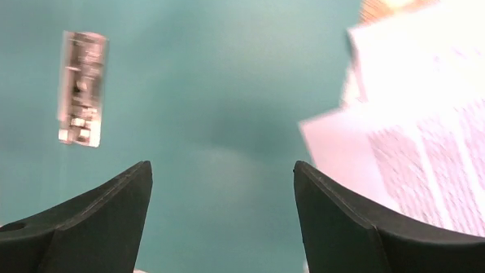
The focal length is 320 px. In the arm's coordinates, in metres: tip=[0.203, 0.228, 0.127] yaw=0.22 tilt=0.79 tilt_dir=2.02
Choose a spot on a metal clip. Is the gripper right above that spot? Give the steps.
Metal clip: pixel (84, 47)
Going straight down, the gripper lands at: (256, 136)
Gap right in the image ≈ -0.151 m
Gap up in the image ≈ 0.076 m
Image right, in the arm's axes = (cos(yaw), sin(yaw)) = (cos(0.22), sin(0.22)) = (0.976, 0.218)
Image up, in the arm's axes = (-sin(yaw), cos(yaw)) = (-0.218, 0.976)
Move = gap right × image right + gap up × image up = -0.151 × (0.976, 0.218) + 0.076 × (-0.218, 0.976) = (-0.164, 0.041) m
Goal = tip + move = (0.203, 0.228) + (-0.164, 0.041) = (0.039, 0.269) m
Distance to move = √((-0.164)² + 0.041²) = 0.169 m
Lined up (within 0.02 m)? 0.169 ≥ 0.02, so no
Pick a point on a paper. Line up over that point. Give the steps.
Paper: pixel (415, 159)
Going straight down, the gripper lands at: (256, 136)
Gap right in the image ≈ 0.119 m
Gap up in the image ≈ -0.013 m
Image right, in the arm's axes = (cos(yaw), sin(yaw)) = (cos(0.22), sin(0.22)) = (0.976, 0.218)
Image up, in the arm's axes = (-sin(yaw), cos(yaw)) = (-0.218, 0.976)
Move = gap right × image right + gap up × image up = 0.119 × (0.976, 0.218) + (-0.013) × (-0.218, 0.976) = (0.119, 0.013) m
Goal = tip + move = (0.203, 0.228) + (0.119, 0.013) = (0.322, 0.241) m
Distance to move = √(0.119² + 0.013²) = 0.120 m
Lined up already (within 0.02 m)? 0.120 ≥ 0.02, so no
